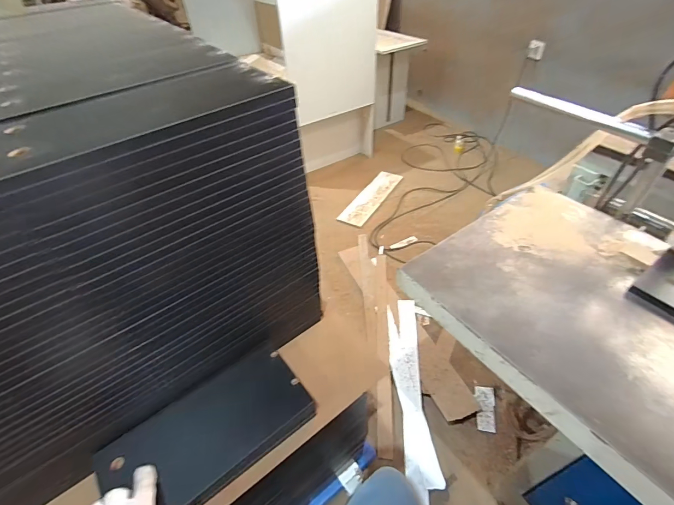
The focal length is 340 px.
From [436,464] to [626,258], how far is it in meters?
0.741

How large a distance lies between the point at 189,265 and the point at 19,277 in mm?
159

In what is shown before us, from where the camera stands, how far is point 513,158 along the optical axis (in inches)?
79.84

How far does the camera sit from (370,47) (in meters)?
1.789

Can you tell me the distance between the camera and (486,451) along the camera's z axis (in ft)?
3.360

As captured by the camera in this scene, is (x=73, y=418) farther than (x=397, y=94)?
No

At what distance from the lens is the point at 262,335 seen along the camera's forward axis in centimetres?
59.8

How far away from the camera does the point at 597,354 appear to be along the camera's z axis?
0.402 metres

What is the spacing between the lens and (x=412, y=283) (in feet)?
1.599

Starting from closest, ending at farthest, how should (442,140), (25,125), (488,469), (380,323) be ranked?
(25,125) → (488,469) → (380,323) → (442,140)

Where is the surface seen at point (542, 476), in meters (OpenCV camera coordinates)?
(0.446, 0.488, 0.743)

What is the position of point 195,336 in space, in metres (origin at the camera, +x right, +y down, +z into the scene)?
(-0.209, 0.124, 0.507)

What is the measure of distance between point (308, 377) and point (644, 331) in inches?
19.16

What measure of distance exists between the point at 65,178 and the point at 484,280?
19.54 inches

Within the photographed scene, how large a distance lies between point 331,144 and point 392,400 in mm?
1561

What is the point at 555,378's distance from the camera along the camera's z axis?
1.260 feet

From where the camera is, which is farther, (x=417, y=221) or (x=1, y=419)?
(x=417, y=221)

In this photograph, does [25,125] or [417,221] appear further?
[417,221]

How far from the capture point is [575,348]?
0.409 meters

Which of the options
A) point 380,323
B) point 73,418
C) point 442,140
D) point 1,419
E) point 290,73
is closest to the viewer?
point 1,419

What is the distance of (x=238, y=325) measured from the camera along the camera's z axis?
0.556 meters

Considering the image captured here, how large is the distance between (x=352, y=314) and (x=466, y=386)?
472mm

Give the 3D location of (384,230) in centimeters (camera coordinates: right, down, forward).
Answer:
(24.2, -10.9, 172.9)
